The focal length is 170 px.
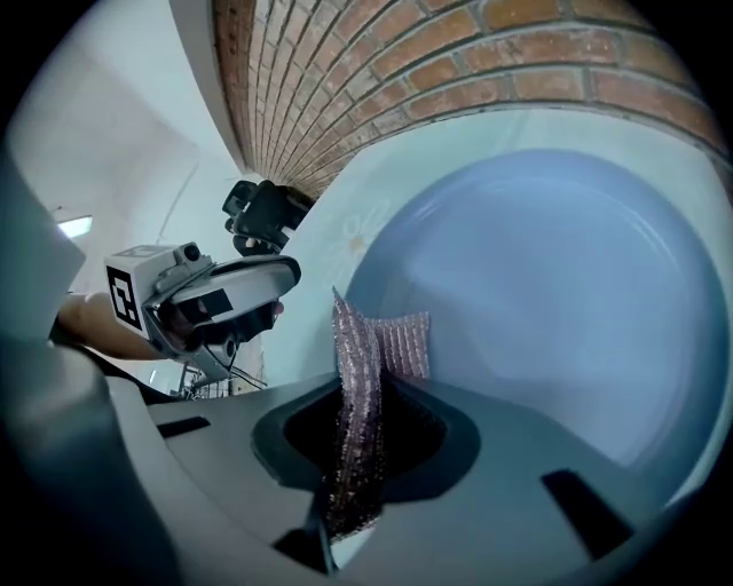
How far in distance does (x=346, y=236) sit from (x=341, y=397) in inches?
9.17

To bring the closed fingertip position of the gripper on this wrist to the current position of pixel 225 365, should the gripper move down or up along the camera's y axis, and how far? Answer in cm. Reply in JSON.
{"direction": "down", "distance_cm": 2.5}

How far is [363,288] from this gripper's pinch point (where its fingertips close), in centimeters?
6.5

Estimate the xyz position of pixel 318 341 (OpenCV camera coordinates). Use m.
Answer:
(-0.061, 0.064, 0.200)

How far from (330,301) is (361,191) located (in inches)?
9.08

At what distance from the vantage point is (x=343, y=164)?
67.0 cm

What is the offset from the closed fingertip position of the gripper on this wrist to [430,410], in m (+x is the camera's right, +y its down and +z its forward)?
(0.031, -0.006, -0.049)

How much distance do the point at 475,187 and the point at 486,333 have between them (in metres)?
0.116

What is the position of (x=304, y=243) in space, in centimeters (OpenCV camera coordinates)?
(-15.8, -11.1, 39.9)

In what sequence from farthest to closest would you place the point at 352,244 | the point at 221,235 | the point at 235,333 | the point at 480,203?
the point at 221,235 > the point at 352,244 > the point at 235,333 > the point at 480,203

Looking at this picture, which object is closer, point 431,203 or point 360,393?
point 360,393

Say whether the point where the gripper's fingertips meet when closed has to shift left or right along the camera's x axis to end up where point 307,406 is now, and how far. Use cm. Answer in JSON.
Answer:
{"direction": "left", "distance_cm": 1.7}

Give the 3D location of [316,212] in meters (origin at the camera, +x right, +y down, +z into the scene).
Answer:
(-0.147, -0.214, 0.450)

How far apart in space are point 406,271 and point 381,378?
0.091 m

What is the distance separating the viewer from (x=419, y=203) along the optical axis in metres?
0.138

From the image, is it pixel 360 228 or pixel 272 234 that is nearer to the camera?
pixel 360 228

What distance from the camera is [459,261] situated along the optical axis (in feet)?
0.402

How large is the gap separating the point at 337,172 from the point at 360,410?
96.8cm

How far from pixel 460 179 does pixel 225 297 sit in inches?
8.21

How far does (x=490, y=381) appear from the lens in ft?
0.255

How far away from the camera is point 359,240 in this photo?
0.774 ft

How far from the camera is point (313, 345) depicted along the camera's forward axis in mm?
205

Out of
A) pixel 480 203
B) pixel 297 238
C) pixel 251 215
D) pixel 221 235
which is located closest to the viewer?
pixel 480 203

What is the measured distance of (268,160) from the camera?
1.170 metres

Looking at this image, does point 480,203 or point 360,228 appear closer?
point 480,203

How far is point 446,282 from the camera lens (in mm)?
123

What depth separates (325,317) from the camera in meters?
0.210
